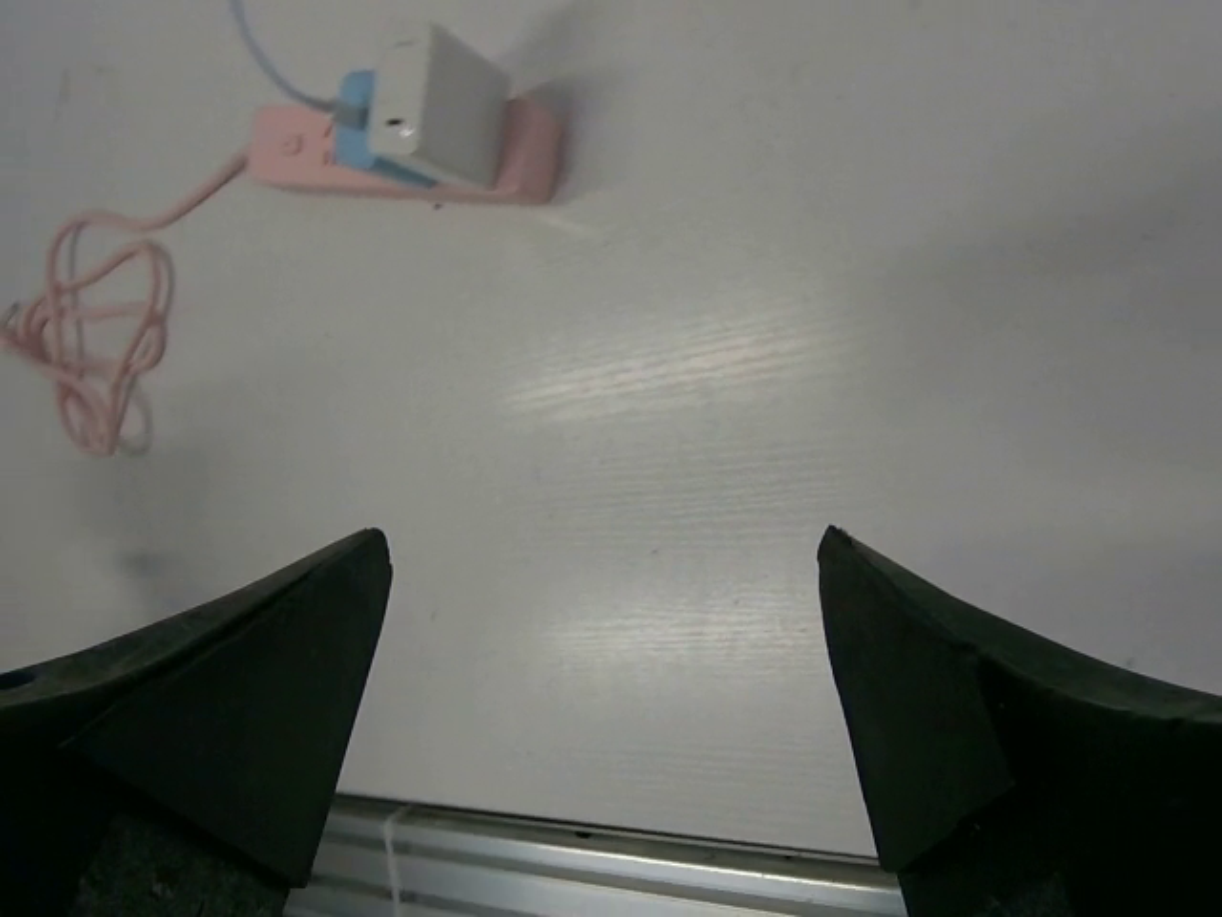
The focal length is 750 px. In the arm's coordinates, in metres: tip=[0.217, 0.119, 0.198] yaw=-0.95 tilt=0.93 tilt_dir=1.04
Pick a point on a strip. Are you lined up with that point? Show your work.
Strip: pixel (302, 151)
Going straight down, the gripper lands at: (837, 477)
Error right in the image ≈ -0.287 m
Error up in the image ≈ 0.175 m
Image right, in the arm's axes = (cos(yaw), sin(yaw)) = (cos(-0.95), sin(-0.95)) = (0.582, -0.813)
Image up, in the arm's axes = (-sin(yaw), cos(yaw)) = (0.813, 0.582)
Move = error right × image right + error up × image up = -0.287 × (0.582, -0.813) + 0.175 × (0.813, 0.582) = (-0.025, 0.335) m
Goal = tip + move = (0.217, 0.119) + (-0.025, 0.335) = (0.192, 0.454) m
Distance to move = √((-0.025)² + 0.335²) = 0.336 m
Lined up (within 0.02 m)? 0.336 ≥ 0.02, so no
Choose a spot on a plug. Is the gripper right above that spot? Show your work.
Plug: pixel (430, 119)
Going straight down, the gripper lands at: (837, 477)
Error right in the image ≈ -0.147 m
Error up in the image ≈ 0.148 m
Image right, in the arm's axes = (cos(yaw), sin(yaw)) = (cos(-0.95), sin(-0.95)) = (0.582, -0.813)
Image up, in the arm's axes = (-sin(yaw), cos(yaw)) = (0.813, 0.582)
Move = error right × image right + error up × image up = -0.147 × (0.582, -0.813) + 0.148 × (0.813, 0.582) = (0.035, 0.206) m
Goal = tip + move = (0.217, 0.119) + (0.035, 0.206) = (0.252, 0.325) m
Distance to move = √(0.035² + 0.206²) = 0.209 m
Lined up (within 0.02 m)? 0.209 ≥ 0.02, so no
